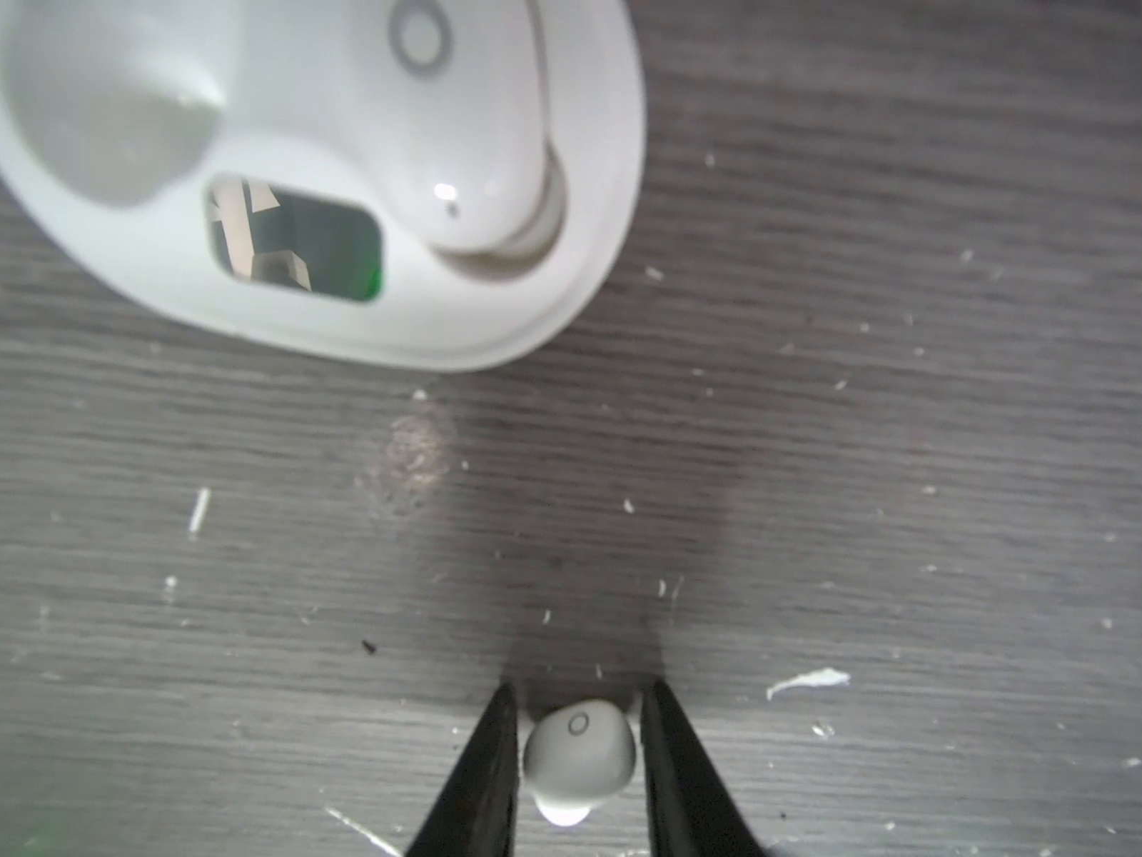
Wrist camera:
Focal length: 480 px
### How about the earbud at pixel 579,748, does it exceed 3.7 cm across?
Nope

